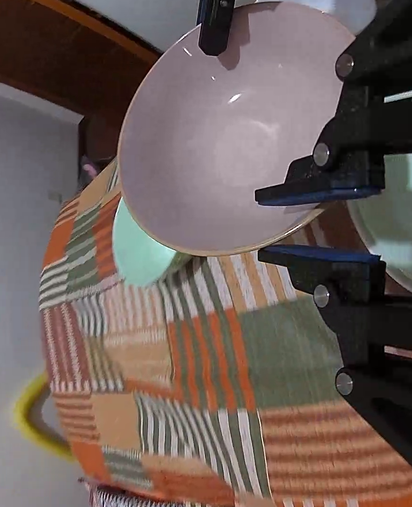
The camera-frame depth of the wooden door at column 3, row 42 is 117.0 cm.
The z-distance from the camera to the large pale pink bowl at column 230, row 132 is 18.4 cm.
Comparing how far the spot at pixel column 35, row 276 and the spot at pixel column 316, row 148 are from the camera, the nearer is the spot at pixel column 316, row 148.
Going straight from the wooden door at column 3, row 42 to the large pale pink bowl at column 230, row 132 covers 208.6 cm.
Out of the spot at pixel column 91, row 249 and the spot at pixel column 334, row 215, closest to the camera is the spot at pixel column 334, row 215.
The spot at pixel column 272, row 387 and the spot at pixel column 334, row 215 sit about 17.3 cm from each other.
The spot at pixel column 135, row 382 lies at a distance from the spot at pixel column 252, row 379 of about 25.7 cm.
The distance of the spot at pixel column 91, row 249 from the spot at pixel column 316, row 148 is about 53.2 cm.
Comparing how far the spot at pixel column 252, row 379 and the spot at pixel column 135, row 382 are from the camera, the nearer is the spot at pixel column 252, row 379.
